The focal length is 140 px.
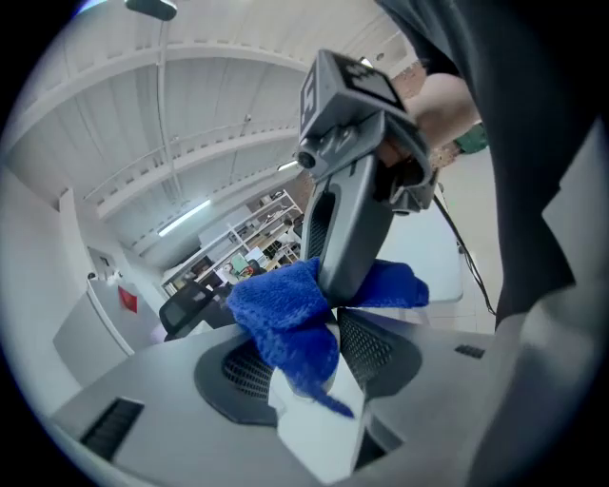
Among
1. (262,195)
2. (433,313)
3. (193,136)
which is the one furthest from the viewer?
(262,195)

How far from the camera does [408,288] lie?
0.328 feet

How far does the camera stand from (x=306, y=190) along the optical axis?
16.328 ft

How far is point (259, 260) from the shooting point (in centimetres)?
261.5

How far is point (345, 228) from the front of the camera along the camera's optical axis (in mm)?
93

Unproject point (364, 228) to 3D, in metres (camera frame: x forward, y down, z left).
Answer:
(0.091, -0.009, -0.039)

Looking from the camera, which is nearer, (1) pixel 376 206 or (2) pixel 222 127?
(1) pixel 376 206

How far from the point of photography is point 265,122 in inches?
86.43

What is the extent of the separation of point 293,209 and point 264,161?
1630 millimetres

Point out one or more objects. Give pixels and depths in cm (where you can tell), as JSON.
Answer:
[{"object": "white block", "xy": [318, 433]}, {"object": "cloth", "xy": [285, 319], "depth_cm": 8.0}]

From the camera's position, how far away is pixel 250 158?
9.680 ft

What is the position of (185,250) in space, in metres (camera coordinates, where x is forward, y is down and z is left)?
(3.211, 0.240, 3.310)

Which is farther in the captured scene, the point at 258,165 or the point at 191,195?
the point at 258,165

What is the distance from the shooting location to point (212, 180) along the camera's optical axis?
2.607m

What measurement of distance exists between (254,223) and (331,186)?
157.26 inches

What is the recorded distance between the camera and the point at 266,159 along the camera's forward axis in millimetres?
3509

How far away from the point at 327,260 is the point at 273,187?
4.917 metres

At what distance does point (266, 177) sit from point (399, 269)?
480.1 cm
